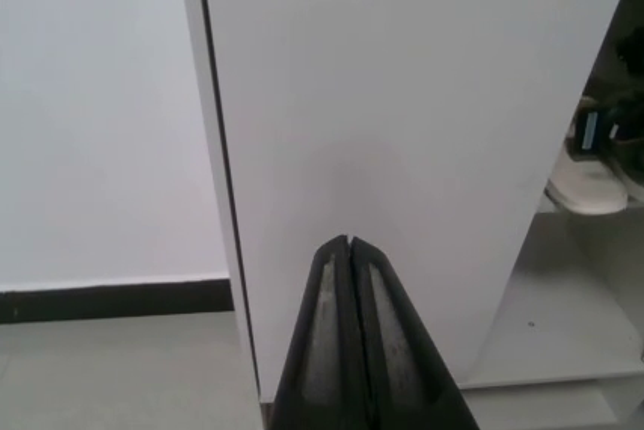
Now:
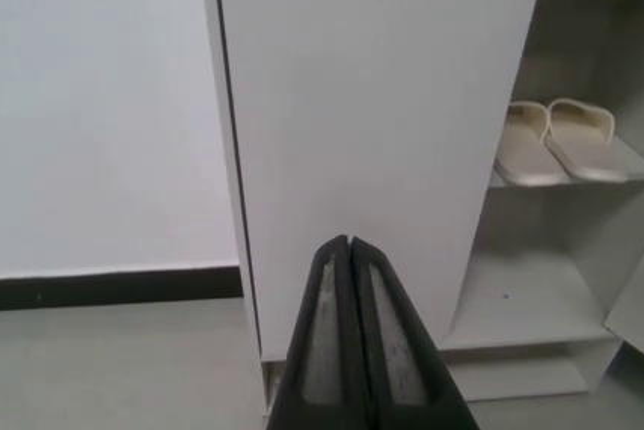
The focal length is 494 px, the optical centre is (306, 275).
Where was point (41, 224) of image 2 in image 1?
[11, 235]
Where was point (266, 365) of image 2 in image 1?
[264, 403]
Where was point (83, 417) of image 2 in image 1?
out of view
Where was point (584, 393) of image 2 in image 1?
[615, 426]
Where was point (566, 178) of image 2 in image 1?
[627, 204]
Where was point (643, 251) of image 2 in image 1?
out of view
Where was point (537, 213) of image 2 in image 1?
[568, 224]
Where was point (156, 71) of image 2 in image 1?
[134, 65]
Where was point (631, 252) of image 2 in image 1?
out of view
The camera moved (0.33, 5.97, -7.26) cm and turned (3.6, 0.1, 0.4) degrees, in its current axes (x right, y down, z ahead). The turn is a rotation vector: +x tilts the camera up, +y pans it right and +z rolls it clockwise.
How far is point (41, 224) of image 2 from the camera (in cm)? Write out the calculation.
Match in image 1: (11, 235)
Lens distortion: small
Corrected for the turn = (11, 235) rotated by (-3.6, -0.1, -0.4) degrees = (11, 268)
Parallax in y = 268 - 224 = 44 px
Pixels from centre = 268 - 275 = -7 px
Depth = (focal length · move down - pixels from centre · move ahead) / parallax = (494 · 5.97 - (-7) · (-7.26)) / 44 = (2949.18 - 50.82) / 44 = 2898.36 / 44 = 65.9 cm
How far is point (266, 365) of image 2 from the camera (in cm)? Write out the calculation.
Match in image 1: (264, 403)
Lens distortion: small
Corrected for the turn = (264, 403) rotated by (-3.6, -0.1, -0.4) degrees = (263, 437)
Parallax in y = 437 - 365 = 72 px
Pixels from centre = 437 - 275 = 162 px
Depth = (focal length · move down - pixels from centre · move ahead) / parallax = (494 · 5.97 - 162 · (-7.26)) / 72 = (2949.18 - (-1176.12)) / 72 = 4125.3 / 72 = 57.3 cm
